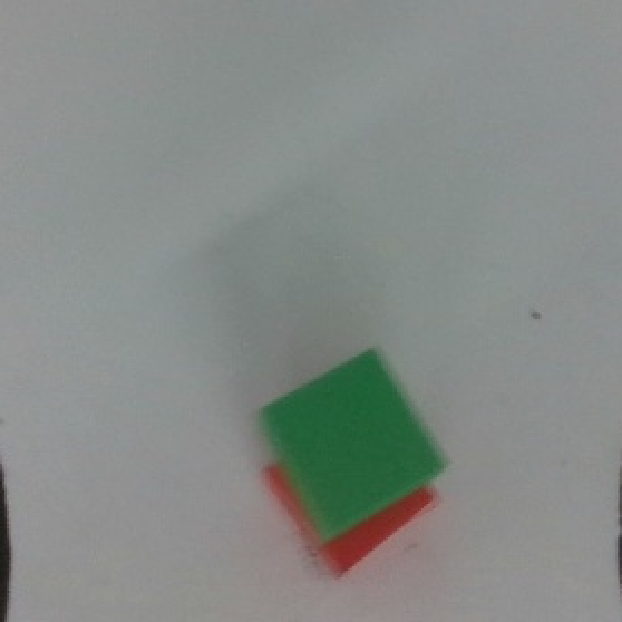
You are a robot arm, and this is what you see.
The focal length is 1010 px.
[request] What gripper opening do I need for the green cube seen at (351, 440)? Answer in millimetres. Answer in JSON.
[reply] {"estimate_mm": 49}
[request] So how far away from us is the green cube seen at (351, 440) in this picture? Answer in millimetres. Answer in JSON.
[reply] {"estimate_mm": 357}
